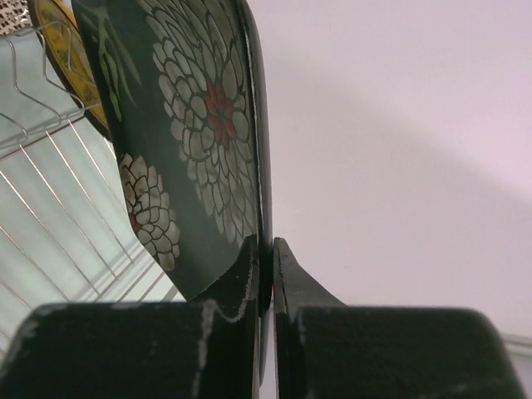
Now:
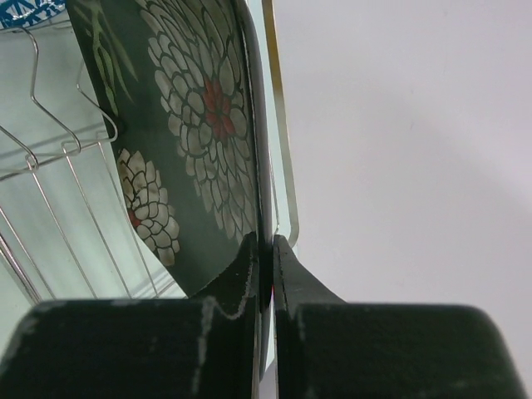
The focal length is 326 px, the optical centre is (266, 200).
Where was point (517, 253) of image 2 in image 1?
[433, 185]
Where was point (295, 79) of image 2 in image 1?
hidden
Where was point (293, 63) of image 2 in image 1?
hidden
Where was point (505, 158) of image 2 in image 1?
[401, 99]
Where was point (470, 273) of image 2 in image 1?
[400, 213]
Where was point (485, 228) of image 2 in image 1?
[402, 167]
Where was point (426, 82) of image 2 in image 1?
[317, 41]
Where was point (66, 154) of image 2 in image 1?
out of view
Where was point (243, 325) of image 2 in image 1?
on the gripper
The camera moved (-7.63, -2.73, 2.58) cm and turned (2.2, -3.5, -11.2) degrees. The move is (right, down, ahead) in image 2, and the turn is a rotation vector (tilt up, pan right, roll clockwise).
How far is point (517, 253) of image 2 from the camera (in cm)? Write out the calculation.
Match in image 1: (433, 185)
Lens distortion: too large to triangulate
Depth ~ 46.7 cm
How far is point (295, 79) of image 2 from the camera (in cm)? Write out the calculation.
Match in image 1: hidden, so can't triangulate
Depth ~ 54.5 cm
